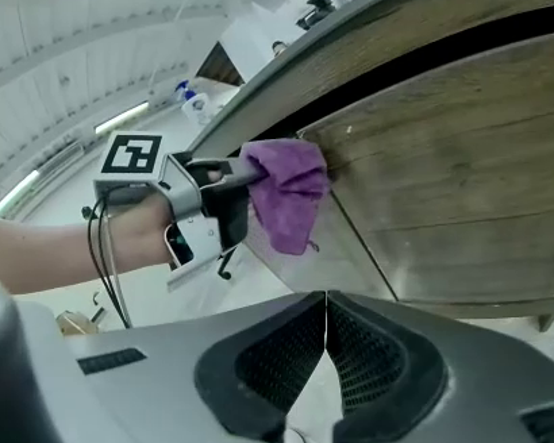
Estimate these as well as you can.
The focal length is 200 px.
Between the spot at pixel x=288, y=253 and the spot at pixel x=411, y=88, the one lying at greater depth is the spot at pixel x=288, y=253.
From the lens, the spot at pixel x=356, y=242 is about 35.0 centimetres away.
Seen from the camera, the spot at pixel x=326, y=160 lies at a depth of 26.2 centimetres.
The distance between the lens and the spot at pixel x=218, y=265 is 177.6 centimetres.
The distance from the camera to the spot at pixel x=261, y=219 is 26.2 centimetres.
